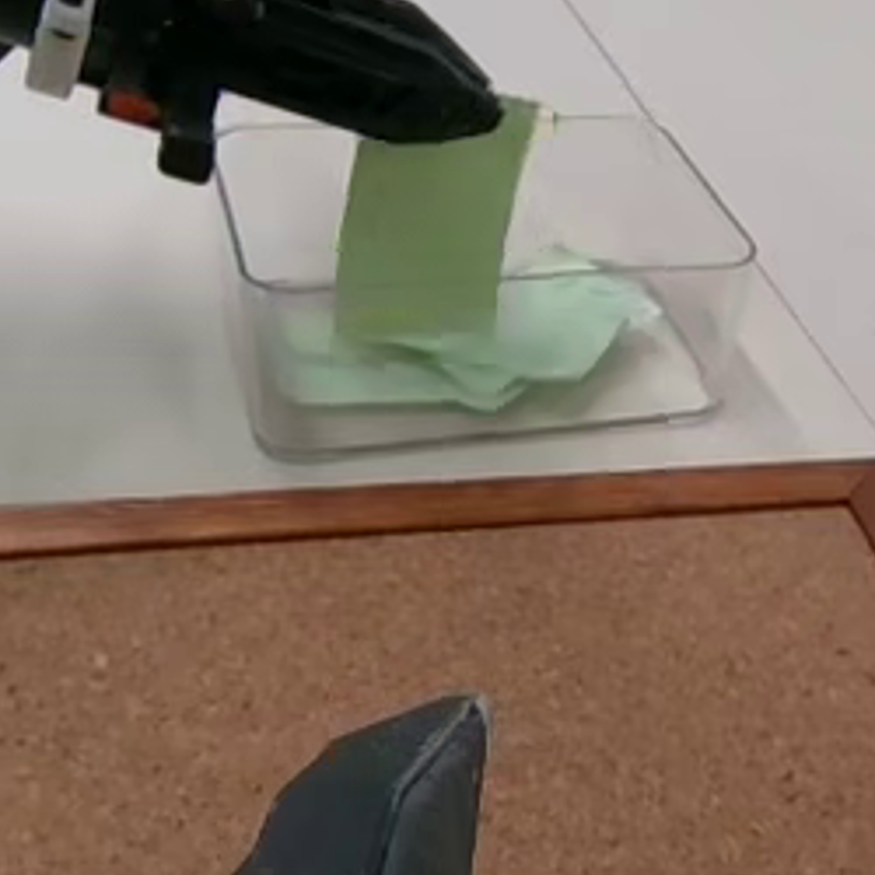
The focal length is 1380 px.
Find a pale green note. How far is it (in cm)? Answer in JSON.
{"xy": [428, 204], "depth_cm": 39.0}
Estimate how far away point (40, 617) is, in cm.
31.0
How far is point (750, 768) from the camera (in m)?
0.31
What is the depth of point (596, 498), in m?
0.37
